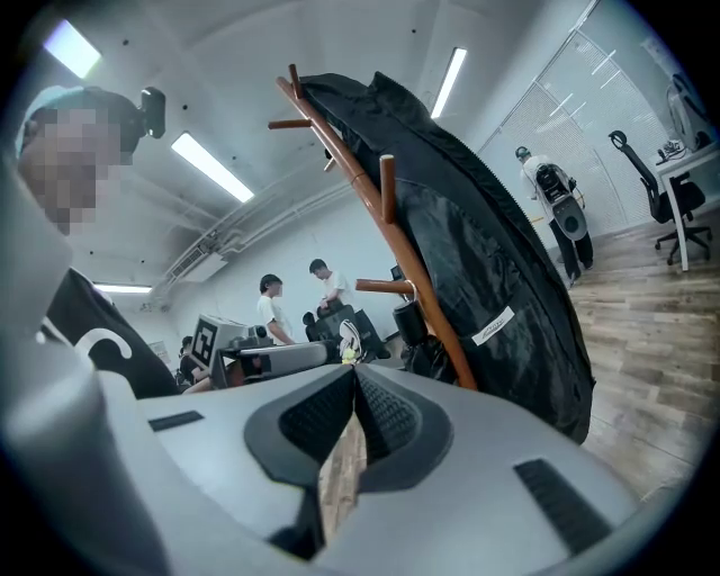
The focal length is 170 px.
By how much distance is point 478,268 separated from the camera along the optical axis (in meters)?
0.177

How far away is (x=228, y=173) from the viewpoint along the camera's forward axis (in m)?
1.376

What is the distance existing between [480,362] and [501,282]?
0.366 feet

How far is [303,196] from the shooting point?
290.2cm

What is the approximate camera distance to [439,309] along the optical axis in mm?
236

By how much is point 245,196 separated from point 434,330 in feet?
8.352

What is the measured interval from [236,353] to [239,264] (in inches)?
151.21

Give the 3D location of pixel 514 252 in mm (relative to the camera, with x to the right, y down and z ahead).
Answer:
(181, -38, 157)

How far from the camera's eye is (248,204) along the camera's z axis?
242.9 cm

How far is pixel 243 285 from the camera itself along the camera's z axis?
3.117m

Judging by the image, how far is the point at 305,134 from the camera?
2.196 metres

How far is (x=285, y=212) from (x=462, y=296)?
124.79 inches

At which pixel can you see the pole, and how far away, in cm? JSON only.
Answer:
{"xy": [401, 246], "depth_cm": 24.9}

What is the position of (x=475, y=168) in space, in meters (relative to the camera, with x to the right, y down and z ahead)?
(0.148, -0.150, 0.168)

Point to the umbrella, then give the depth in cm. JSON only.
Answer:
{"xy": [408, 322], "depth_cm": 23.8}

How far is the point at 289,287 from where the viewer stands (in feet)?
10.211

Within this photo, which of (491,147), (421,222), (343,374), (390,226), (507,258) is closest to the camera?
(343,374)

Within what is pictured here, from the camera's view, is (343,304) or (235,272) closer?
(343,304)

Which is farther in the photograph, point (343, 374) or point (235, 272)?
point (235, 272)
